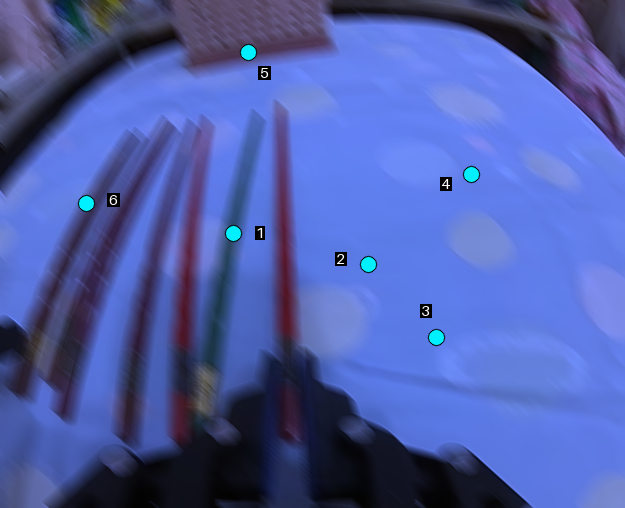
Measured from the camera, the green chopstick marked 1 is 17.1 centimetres away.
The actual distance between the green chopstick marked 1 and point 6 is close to 13.7 centimetres.
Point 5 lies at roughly 35.0 centimetres from the camera.
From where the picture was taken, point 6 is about 21.0 centimetres away.
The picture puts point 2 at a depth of 15.4 centimetres.
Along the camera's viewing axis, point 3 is 12.7 centimetres out.
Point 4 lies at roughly 18.8 centimetres from the camera.
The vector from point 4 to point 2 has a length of 9.7 centimetres.
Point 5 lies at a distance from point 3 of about 37.9 centimetres.
